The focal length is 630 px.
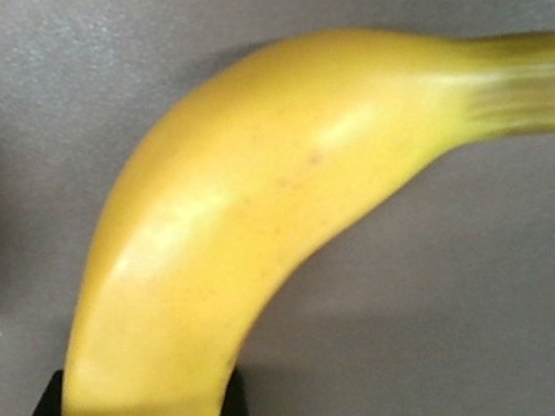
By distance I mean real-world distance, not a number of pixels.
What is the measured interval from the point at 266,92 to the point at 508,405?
0.10 m

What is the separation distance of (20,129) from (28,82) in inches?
0.45

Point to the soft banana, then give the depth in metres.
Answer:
(213, 230), 0.109 metres

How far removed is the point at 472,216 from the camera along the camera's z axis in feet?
0.47

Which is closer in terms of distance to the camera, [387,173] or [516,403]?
[387,173]

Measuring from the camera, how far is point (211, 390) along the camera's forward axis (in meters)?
0.12

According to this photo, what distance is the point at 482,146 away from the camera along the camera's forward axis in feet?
0.46

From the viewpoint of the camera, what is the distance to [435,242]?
14.6 cm

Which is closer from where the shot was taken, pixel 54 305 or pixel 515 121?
pixel 515 121

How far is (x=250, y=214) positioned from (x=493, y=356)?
0.08 metres

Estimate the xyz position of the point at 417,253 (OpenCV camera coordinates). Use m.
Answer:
(0.030, 0.010, 0.147)

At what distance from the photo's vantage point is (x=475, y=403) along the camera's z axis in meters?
0.16

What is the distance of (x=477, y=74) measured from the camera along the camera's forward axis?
11.3cm

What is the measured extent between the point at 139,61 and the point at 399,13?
0.06 meters

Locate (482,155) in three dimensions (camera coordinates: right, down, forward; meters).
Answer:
(0.043, -0.011, 0.140)

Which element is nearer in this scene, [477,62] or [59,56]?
[477,62]

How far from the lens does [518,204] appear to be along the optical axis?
143 mm

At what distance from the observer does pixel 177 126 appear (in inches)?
4.55
